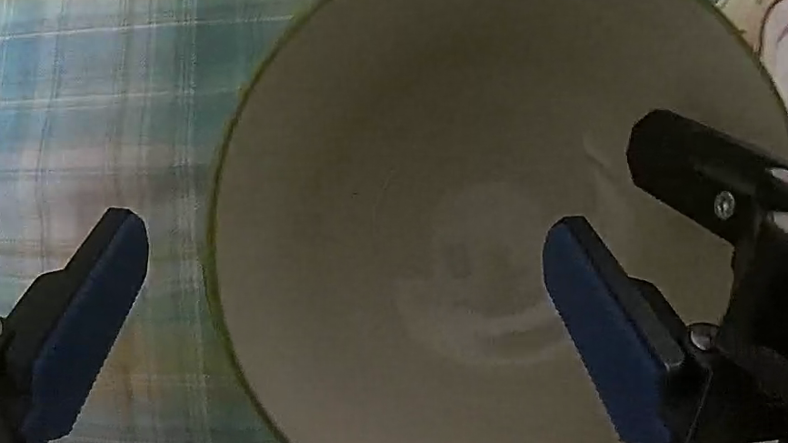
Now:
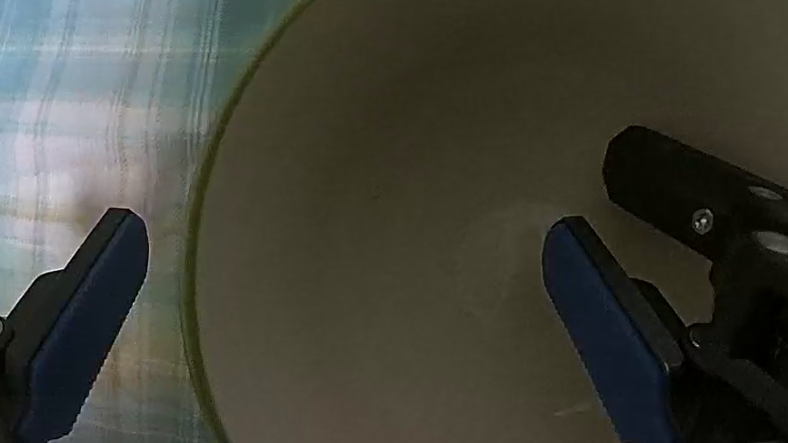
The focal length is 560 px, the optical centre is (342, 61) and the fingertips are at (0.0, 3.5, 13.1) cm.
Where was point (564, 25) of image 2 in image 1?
[493, 42]
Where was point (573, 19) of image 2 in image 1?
[500, 36]
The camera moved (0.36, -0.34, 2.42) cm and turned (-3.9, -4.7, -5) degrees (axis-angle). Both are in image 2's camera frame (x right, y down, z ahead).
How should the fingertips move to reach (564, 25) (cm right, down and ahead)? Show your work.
Match in image 1: (493, 42)
Lens distortion: too large to triangulate
Depth by eye ≈ 11.4 cm
Right of the camera ≈ 4.8 cm
Down from the camera ≈ -0.8 cm
Offset = (right, down, depth) − fingertips = (4.8, -0.8, 11.4) − (0.0, 3.5, 13.1) = (4.8, -4.3, -1.7) cm
If I closed now, would that point be between the fingertips? no
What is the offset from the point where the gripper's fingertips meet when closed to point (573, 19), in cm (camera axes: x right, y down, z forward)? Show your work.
Match in image 1: (500, 36)
Lens distortion: too large to triangulate
Depth by eye ≈ 11.2 cm
Right of the camera ≈ 4.9 cm
Down from the camera ≈ -0.9 cm
Offset = (right, down, depth) − fingertips = (4.9, -0.9, 11.2) − (0.0, 3.5, 13.1) = (4.9, -4.4, -1.9) cm
If I closed now, would that point be between the fingertips? no
